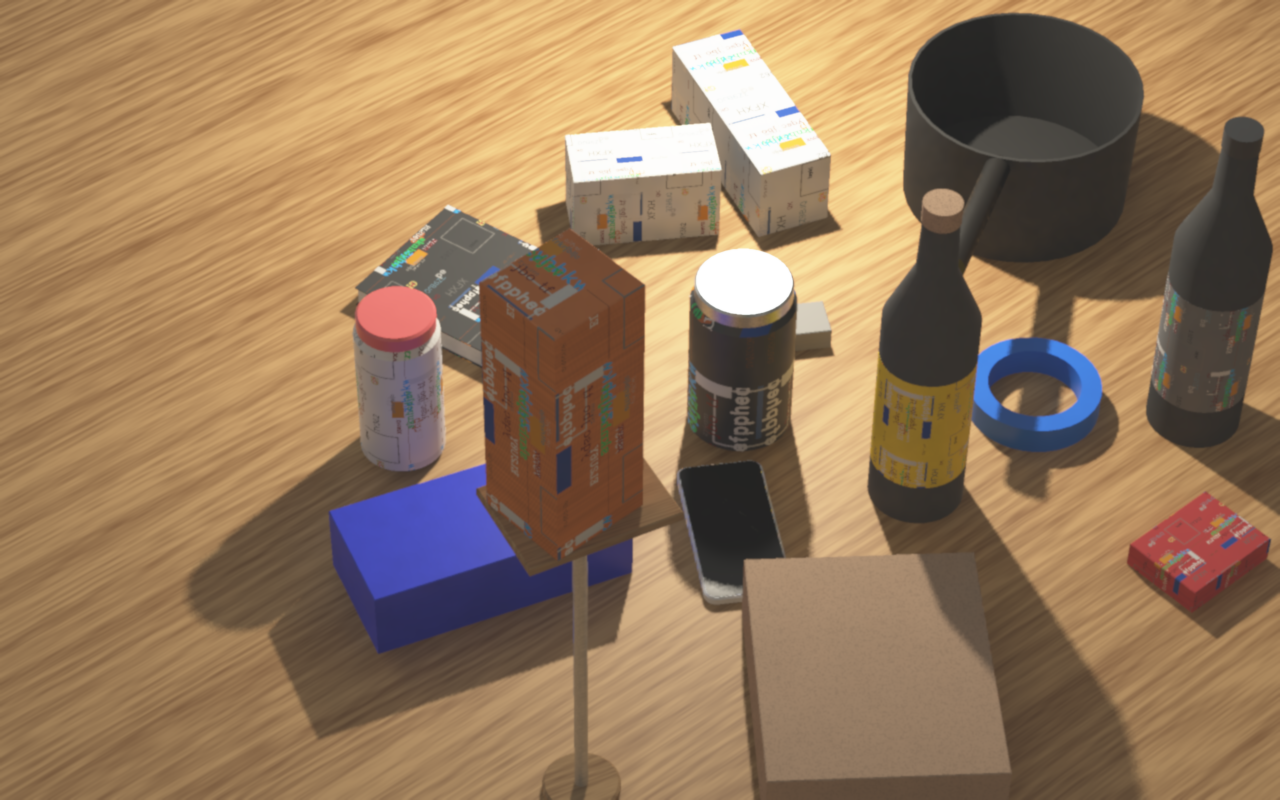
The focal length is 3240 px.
Q1. Which one is closer to the lens, the bottle at (x=926, y=376) or the surface at (x=1007, y=14), in this image? Answer in a sentence.
A1. Comparing the bottle at (x=926, y=376) with the surface at (x=1007, y=14), the nearer to the camera is the bottle at (x=926, y=376).

Q2. Could you work out the distance between the box at (x=643, y=184) and the phone at (x=728, y=524)? Answer in a sentence.
A2. Going straight from the box at (x=643, y=184) to the phone at (x=728, y=524) covers 0.35 m.

Q3. what's the real distance the surface at (x=453, y=299) to the bottle at (x=926, y=376)
Answer in a sentence.
A3. distance from the surface at (x=453, y=299) to the bottle at (x=926, y=376) is roughly 0.46 m

Q4. More than 4 m between the camera and the surface at (x=1066, y=360)? Return a boolean.
A4. false

Q5. Has the box at (x=643, y=184) got more than 1.4 m of space between it and the camera? Return a boolean.
A5. true

Q6. Is the phone at (x=728, y=524) more than 5.7 m from where the picture was taken? Return a boolean.
A6. false

